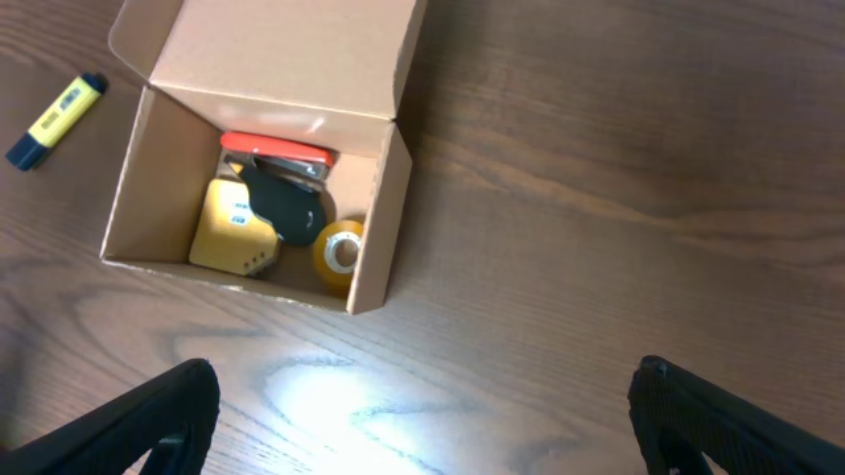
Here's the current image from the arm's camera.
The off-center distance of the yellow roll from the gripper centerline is 0.064 m to the left.
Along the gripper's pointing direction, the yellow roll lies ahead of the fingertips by 0.263 m.
